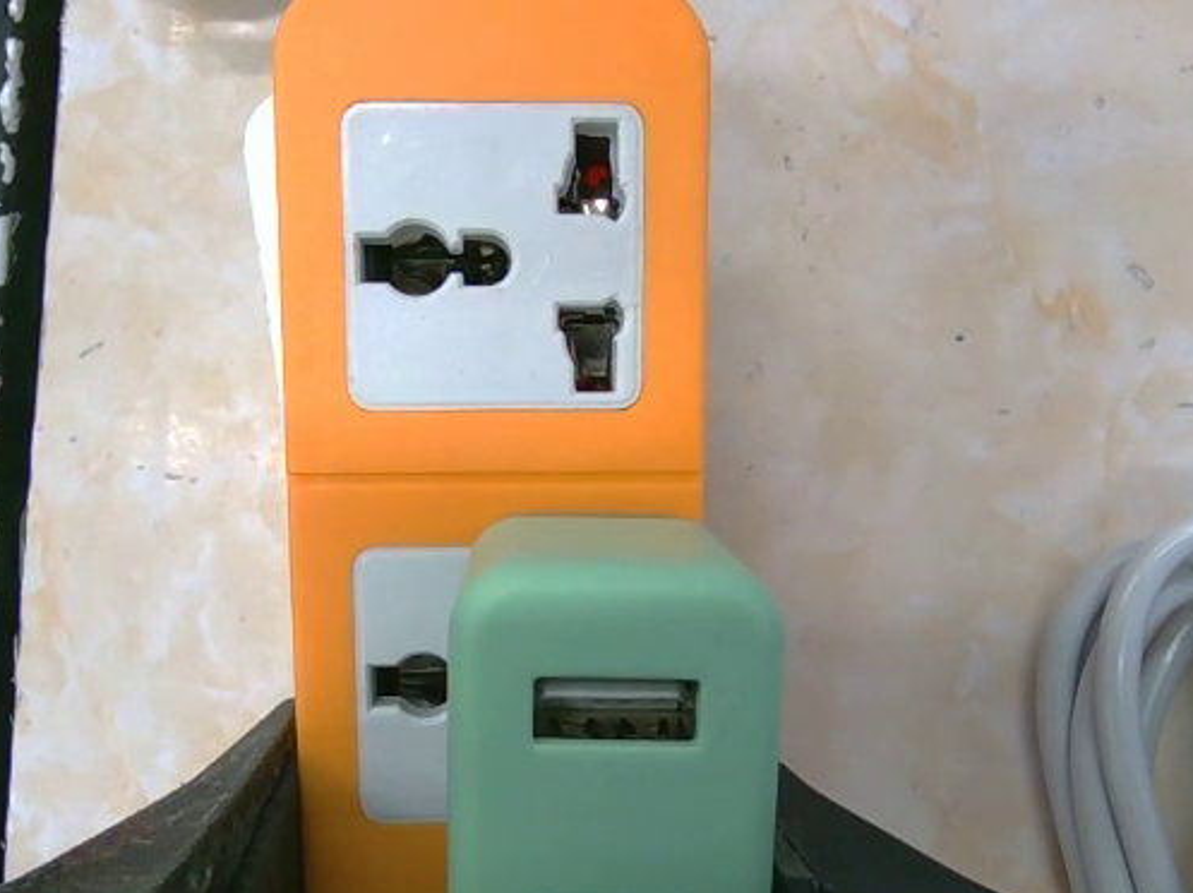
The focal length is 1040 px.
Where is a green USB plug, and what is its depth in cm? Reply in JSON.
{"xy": [615, 814], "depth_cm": 8.0}
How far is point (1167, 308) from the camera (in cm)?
19.9
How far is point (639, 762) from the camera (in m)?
0.080
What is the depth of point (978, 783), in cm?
20.2
